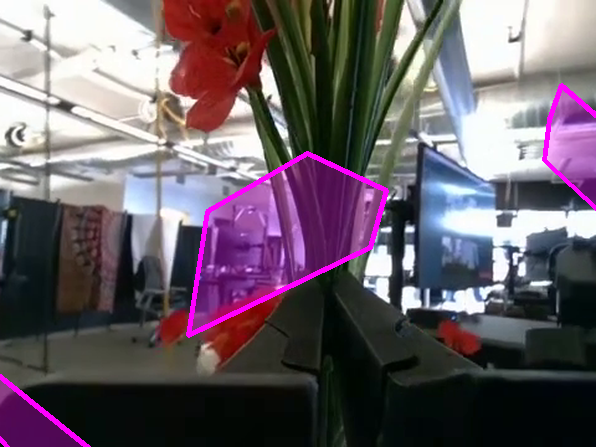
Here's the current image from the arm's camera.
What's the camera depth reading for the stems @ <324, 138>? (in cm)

~11 centimeters.

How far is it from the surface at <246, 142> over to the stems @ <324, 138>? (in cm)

~509 centimeters.

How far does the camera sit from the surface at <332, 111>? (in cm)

~10 centimeters.

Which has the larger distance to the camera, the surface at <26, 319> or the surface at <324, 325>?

The surface at <26, 319>.

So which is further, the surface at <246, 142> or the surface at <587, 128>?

The surface at <246, 142>.

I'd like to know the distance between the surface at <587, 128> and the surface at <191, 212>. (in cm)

~456 centimeters.

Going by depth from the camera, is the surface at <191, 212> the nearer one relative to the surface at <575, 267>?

No.

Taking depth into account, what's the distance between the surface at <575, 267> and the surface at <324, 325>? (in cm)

~36 centimeters.

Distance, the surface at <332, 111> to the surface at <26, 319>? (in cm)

~502 centimeters.

